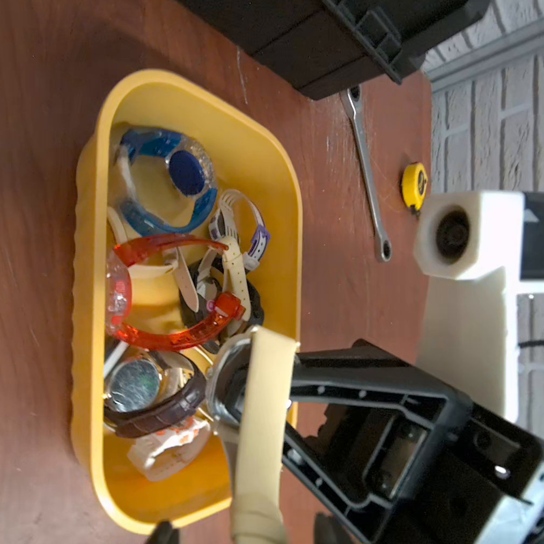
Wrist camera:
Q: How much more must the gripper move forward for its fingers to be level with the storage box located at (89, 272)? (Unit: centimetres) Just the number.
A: 12.2
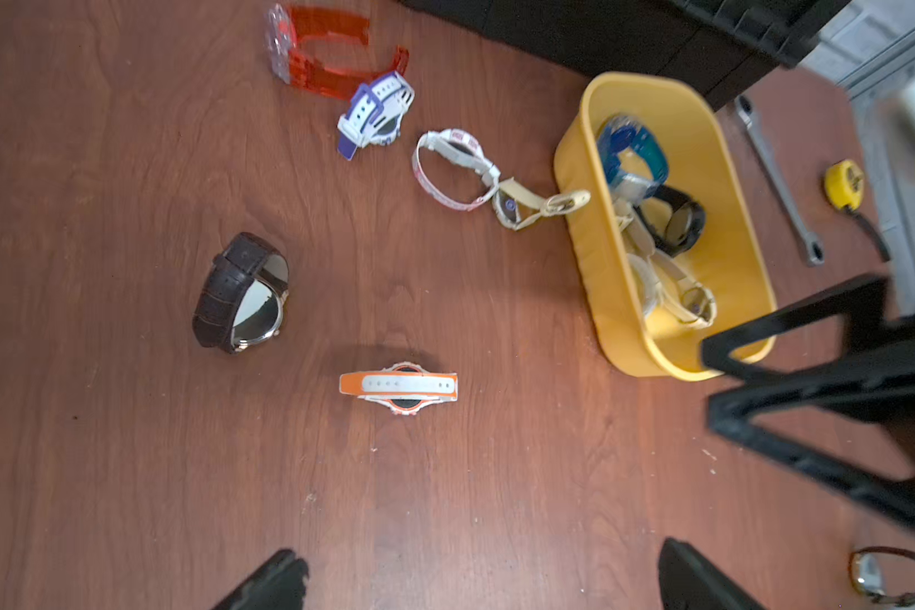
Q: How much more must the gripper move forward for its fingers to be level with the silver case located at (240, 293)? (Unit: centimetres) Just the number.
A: 11.7
